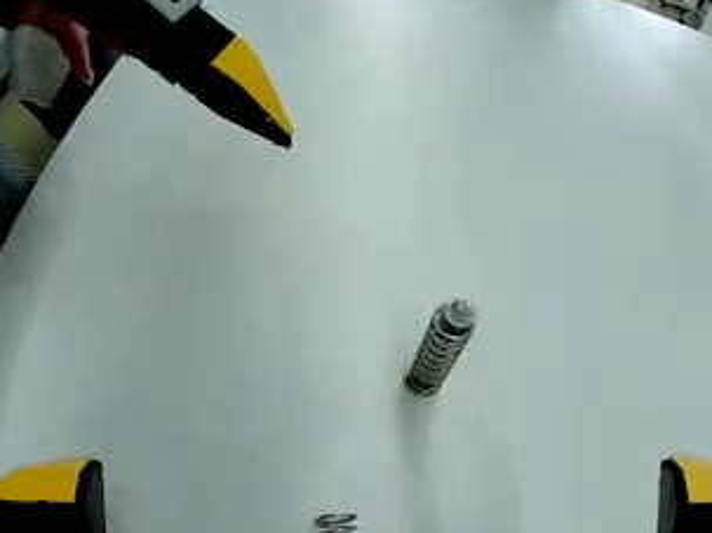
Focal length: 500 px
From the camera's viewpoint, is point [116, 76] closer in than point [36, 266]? No
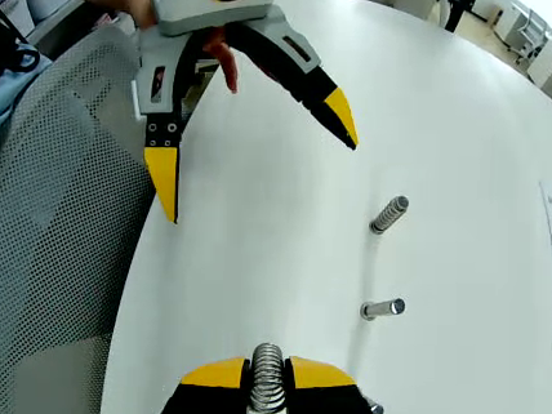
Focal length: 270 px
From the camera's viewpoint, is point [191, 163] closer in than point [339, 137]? No
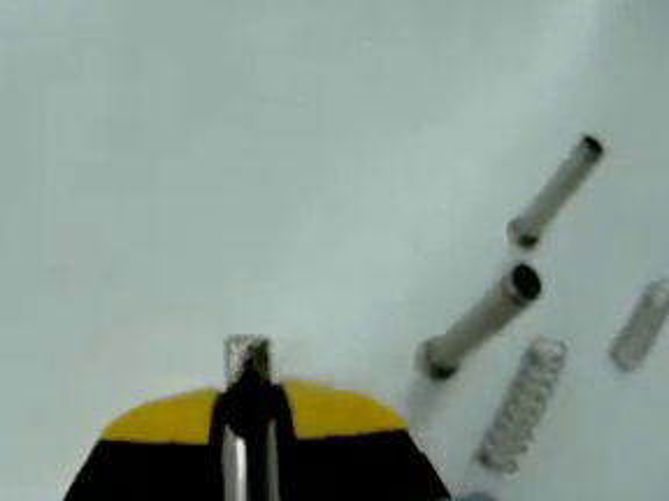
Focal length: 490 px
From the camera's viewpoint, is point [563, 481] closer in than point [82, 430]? No
